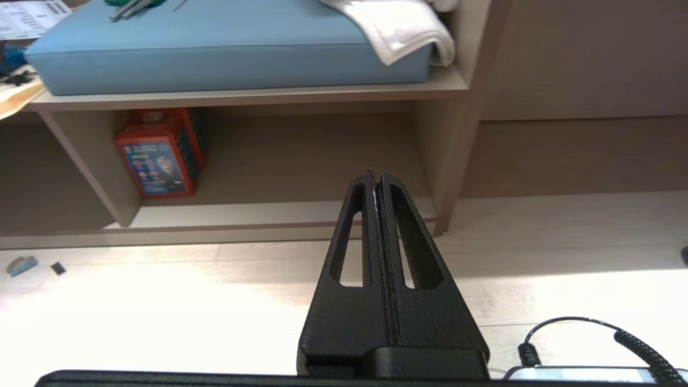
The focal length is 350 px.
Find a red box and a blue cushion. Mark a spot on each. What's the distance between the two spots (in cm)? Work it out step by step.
Red box: at (151, 143), depth ≈ 82.6 cm
Blue cushion: at (223, 44), depth ≈ 60.0 cm
Offset across the image ≈ 28.2 cm
Depth offset = 82.6 − 60.0 = 22.6 cm
Straight-line distance = √(offset across the image² + depth offset²) = √(28.2² + 22.6²) = 36.1 cm
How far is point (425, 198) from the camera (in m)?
0.927
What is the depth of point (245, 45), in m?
0.601
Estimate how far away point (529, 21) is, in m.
1.055
